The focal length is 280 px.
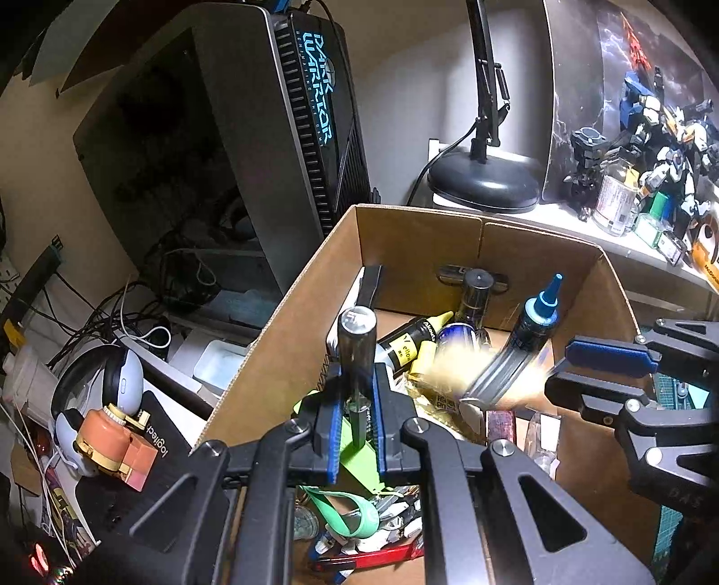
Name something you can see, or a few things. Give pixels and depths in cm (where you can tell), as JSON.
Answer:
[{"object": "dark-handled screwdriver", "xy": [357, 347], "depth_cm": 8.9}, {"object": "black PC tower", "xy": [310, 131], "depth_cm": 21.7}, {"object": "open cardboard box", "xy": [288, 324], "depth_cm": 19.2}, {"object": "white table", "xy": [629, 239]}]

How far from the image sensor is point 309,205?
9.98 inches

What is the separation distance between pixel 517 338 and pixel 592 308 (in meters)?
0.09

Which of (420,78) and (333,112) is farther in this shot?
(420,78)

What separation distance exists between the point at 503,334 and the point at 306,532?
1.035 feet

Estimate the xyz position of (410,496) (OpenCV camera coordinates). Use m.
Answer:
(0.038, 0.145, 0.169)

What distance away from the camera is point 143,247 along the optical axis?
40.1 centimetres

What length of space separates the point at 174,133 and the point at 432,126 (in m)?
0.37

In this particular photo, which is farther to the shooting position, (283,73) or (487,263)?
(487,263)

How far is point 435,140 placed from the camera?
354 millimetres

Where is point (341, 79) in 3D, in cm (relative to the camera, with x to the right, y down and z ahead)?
(-2.0, -25.8, 24.7)

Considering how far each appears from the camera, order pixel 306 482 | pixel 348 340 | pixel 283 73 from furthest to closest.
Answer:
1. pixel 283 73
2. pixel 348 340
3. pixel 306 482

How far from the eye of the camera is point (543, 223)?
25.2 cm

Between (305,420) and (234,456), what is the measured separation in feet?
0.09

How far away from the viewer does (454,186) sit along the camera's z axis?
28.5 centimetres

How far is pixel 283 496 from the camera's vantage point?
53 millimetres

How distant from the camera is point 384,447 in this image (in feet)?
0.24

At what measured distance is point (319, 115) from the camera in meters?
0.22
